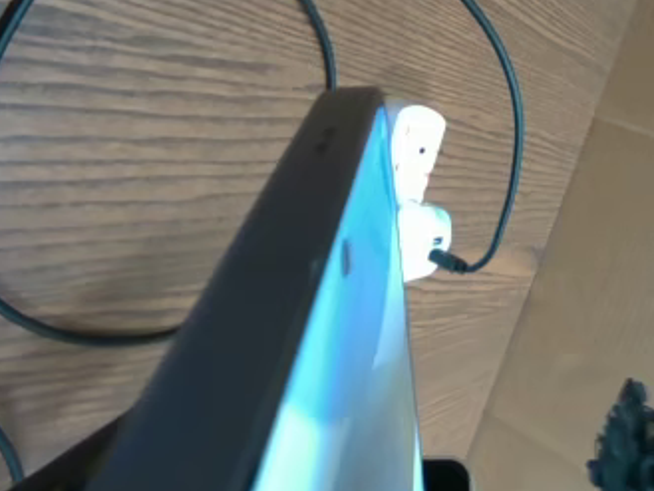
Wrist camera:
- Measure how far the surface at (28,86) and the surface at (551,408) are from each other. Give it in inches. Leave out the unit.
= 26.2
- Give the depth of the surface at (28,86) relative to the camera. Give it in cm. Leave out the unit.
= 24.4
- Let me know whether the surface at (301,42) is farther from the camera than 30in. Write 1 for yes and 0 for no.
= 0
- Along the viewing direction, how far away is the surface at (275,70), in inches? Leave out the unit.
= 12.8
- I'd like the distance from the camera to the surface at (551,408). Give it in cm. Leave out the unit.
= 73.8
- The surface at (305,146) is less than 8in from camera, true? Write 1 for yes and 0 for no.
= 1
